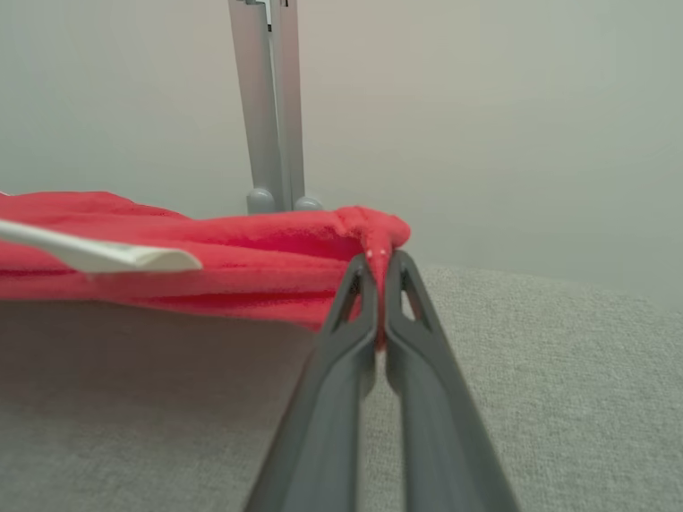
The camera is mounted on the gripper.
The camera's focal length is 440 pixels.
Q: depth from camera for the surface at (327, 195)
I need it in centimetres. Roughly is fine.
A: ~58 centimeters
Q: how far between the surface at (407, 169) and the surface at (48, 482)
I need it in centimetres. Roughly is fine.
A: ~45 centimeters
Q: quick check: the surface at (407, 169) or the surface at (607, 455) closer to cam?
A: The surface at (607, 455)
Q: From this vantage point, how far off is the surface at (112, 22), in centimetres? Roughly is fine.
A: ~51 centimeters
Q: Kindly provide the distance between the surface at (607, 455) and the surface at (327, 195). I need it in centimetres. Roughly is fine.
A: ~45 centimeters
